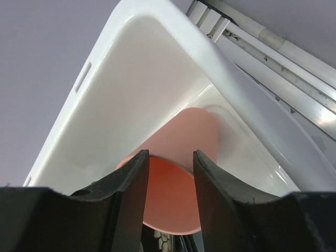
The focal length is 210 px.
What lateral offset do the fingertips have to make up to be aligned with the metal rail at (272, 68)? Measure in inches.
5.0 in to the right
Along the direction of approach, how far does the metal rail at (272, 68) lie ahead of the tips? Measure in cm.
14.3 cm
